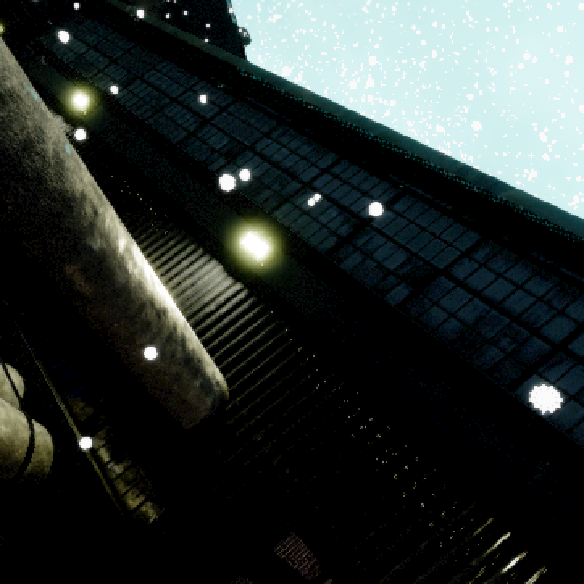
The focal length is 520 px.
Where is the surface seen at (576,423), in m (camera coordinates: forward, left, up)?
(4.99, -2.53, -1.23)

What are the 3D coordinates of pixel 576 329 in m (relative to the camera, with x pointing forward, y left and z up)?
(5.57, -2.76, -0.43)

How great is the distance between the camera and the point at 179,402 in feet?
15.7

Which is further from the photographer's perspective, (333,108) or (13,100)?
(333,108)

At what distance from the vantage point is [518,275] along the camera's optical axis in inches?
240

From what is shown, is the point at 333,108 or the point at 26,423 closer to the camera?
the point at 26,423

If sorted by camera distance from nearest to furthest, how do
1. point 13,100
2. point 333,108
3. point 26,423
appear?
point 13,100 → point 26,423 → point 333,108

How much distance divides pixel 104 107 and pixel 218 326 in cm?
615

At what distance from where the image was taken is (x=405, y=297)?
620cm

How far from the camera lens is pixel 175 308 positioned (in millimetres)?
4540

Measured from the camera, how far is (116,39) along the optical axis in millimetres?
12088

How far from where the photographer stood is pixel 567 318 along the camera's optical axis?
5662 millimetres

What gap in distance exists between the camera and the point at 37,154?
286cm

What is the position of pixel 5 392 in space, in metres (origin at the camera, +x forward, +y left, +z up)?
(5.71, 3.47, -1.22)

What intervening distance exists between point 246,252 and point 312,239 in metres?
0.89

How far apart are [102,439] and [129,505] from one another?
95 centimetres

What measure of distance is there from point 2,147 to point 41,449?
12.4ft

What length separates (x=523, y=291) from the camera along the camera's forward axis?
19.5ft

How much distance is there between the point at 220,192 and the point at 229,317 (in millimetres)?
2312

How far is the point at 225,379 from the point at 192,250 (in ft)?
7.20

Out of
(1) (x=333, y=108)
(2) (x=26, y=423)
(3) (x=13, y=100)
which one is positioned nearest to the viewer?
(3) (x=13, y=100)

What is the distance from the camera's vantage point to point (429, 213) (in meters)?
6.90
